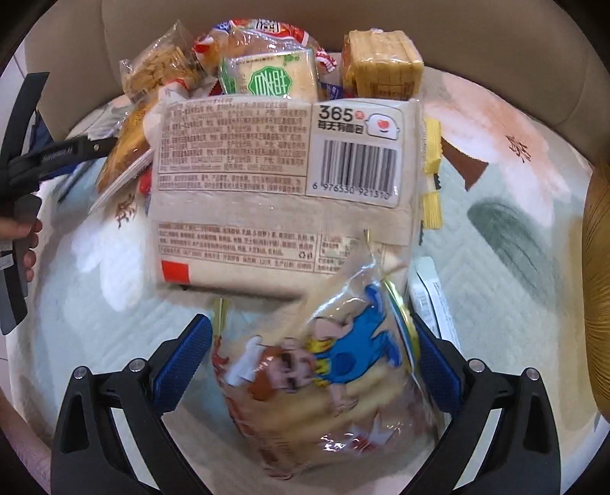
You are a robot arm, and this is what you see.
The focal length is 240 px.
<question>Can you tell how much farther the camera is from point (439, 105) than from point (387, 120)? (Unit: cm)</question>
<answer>9.6 cm</answer>
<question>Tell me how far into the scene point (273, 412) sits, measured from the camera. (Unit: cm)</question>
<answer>7.6 cm</answer>
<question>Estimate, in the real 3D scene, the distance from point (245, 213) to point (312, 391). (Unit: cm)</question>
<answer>7.4 cm</answer>
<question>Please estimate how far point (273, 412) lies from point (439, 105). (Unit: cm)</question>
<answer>27.1 cm</answer>
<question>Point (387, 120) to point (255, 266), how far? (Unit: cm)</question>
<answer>7.8 cm</answer>
